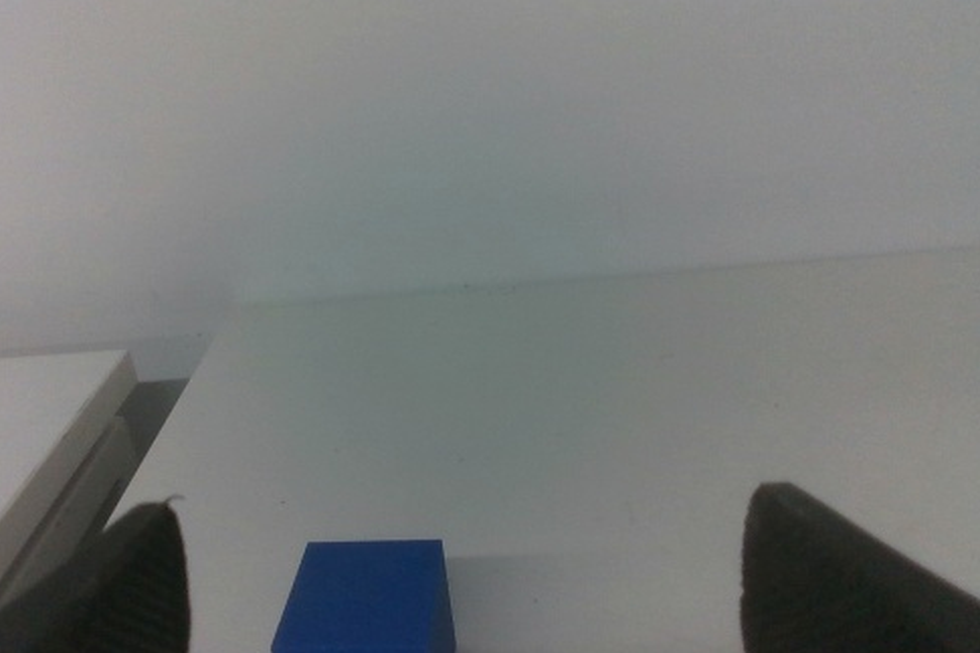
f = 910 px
[INFO] TCP aim correction toward the blue cube at [364, 637]: left: 2.6 centimeters and down: 12.5 centimeters
[INFO] end effector to the blue cube at [364, 637] axial: 13.7 centimeters
